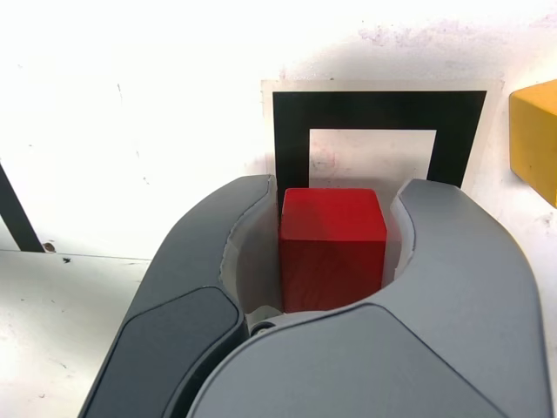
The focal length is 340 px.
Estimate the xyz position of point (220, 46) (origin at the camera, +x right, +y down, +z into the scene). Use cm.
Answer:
(-2.6, -7.5, 15.7)

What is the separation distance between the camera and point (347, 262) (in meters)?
0.122

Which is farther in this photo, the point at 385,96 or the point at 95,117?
the point at 95,117

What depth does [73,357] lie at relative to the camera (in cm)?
30.8

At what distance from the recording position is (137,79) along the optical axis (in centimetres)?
16.9

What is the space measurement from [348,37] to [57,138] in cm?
16.7

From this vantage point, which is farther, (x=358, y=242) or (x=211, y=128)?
(x=211, y=128)

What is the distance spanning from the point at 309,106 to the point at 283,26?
0.122 feet

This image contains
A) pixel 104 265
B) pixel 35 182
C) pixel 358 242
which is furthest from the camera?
pixel 104 265

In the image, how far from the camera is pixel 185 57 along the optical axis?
0.161 m

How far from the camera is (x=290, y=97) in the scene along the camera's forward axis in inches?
6.47

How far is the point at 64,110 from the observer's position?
18.3 cm

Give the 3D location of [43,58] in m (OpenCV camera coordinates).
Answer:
(-0.117, -0.076, 0.170)

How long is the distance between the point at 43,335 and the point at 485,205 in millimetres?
356

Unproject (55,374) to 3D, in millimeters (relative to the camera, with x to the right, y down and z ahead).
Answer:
(-215, 160, 328)

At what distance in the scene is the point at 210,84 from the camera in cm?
16.6

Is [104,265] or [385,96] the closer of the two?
[385,96]

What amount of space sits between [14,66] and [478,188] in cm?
24.9

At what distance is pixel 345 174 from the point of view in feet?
0.596

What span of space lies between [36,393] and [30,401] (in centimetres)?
2.3

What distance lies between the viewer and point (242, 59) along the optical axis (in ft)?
0.520

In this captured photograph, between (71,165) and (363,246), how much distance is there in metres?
0.177

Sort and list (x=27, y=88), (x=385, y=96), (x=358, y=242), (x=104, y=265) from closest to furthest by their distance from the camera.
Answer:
(x=358, y=242), (x=385, y=96), (x=27, y=88), (x=104, y=265)
